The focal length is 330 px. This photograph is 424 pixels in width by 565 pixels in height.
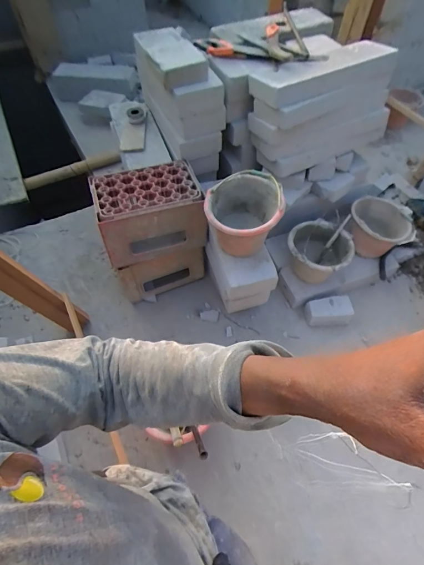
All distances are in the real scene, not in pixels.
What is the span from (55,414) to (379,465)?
1.424 meters

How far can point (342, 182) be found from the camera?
1730 millimetres

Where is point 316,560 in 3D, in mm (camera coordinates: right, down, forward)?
(369, 988, 1179)

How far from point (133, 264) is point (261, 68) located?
100.2 centimetres

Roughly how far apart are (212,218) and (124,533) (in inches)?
41.80

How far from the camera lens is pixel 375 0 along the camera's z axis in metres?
2.103

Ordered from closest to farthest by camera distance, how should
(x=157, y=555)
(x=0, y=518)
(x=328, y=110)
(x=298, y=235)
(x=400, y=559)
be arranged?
(x=0, y=518) → (x=157, y=555) → (x=400, y=559) → (x=328, y=110) → (x=298, y=235)

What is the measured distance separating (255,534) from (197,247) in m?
1.170

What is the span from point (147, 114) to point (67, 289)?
0.993 m

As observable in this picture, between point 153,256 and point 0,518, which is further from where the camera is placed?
point 153,256

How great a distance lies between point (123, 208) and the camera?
1.310 metres

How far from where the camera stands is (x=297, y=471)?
1.294 meters

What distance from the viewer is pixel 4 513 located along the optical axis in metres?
0.190

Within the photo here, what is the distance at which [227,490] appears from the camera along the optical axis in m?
1.304

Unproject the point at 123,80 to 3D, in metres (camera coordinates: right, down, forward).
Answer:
(-0.664, -1.512, 2.491)

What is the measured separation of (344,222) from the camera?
1.644 meters

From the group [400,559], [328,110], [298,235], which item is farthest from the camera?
[298,235]

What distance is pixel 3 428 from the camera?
24.3 cm

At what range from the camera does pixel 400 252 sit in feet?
5.983

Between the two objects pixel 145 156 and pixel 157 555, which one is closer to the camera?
pixel 157 555

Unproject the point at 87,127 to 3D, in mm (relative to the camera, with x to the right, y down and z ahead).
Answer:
(-945, -1172, 2519)

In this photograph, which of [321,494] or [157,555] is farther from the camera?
[321,494]

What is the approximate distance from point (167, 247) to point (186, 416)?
1.256 meters
